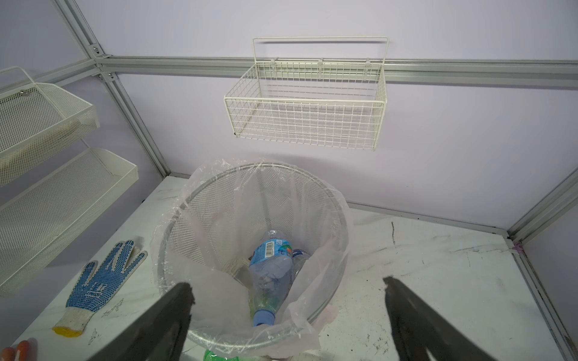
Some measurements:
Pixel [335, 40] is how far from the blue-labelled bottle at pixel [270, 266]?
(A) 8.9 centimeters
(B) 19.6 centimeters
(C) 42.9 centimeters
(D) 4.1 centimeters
(C)
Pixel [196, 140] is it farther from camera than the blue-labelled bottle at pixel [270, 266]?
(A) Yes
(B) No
(A)
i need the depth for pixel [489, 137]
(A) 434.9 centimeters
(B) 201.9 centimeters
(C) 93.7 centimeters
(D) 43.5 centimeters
(D)
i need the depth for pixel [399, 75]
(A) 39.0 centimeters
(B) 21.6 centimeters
(A)
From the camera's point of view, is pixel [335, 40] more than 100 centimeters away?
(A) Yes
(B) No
(B)
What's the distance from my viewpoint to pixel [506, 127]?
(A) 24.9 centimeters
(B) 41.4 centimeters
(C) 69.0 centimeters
(B)
